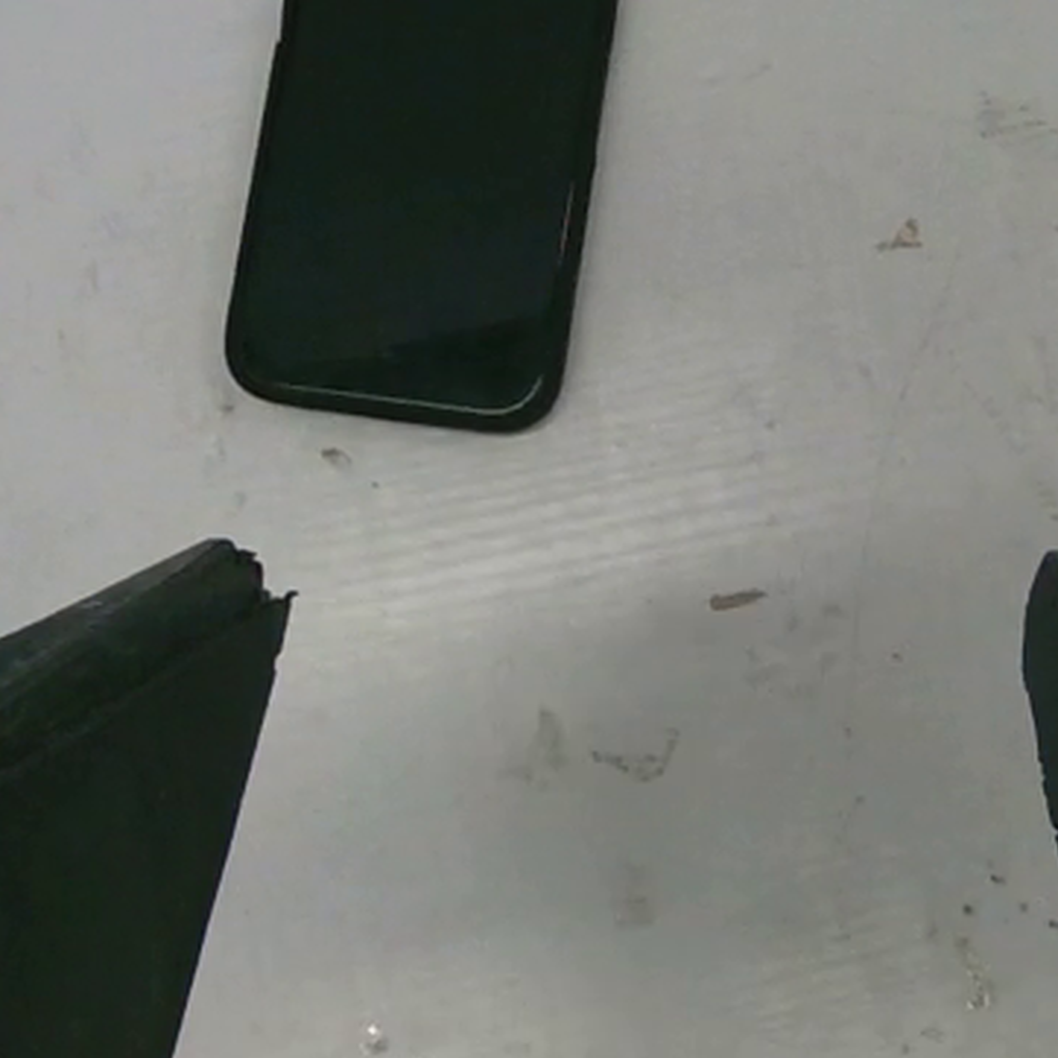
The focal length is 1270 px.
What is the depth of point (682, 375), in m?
0.292
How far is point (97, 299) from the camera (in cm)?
29.3
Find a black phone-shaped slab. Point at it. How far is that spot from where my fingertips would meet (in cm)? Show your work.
Where the fingertips would meet: pixel (636, 571), depth: about 14.9 cm
Black phone-shaped slab: pixel (431, 97), depth: about 28.8 cm
Ahead = object depth - fingertip depth = 28.8 - 14.9 = 13.9 cm
Right of the fingertips: about -5.2 cm
Down from the fingertips: about -9.2 cm
Straight-line distance = sqrt(ahead^2 + right^2 + down^2) = sqrt(13.9^2 + (-5.2)^2 + (-9.2)^2) = 17.5 cm
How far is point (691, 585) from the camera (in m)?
0.286
